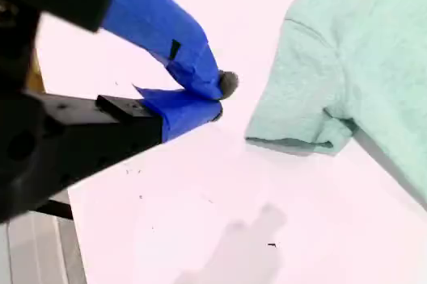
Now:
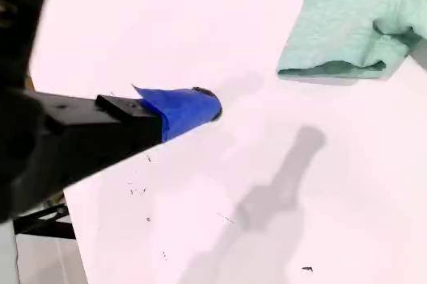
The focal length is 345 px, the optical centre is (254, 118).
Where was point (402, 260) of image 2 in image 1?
[343, 237]
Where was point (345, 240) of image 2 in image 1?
[303, 220]
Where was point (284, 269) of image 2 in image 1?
[252, 240]
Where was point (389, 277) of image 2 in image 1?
[331, 249]
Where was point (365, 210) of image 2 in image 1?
[321, 198]
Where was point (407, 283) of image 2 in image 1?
[344, 254]
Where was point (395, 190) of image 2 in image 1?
[345, 184]
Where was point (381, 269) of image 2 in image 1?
[326, 243]
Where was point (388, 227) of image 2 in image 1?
[336, 212]
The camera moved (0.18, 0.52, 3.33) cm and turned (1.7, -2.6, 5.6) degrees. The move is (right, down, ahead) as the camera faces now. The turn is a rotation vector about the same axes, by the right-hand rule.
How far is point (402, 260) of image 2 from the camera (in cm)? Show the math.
In image 1: (343, 237)
Lens distortion: too large to triangulate
Depth ≈ 12.8 cm
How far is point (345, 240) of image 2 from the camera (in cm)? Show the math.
In image 1: (303, 220)
Lens distortion: too large to triangulate
Depth ≈ 14.3 cm
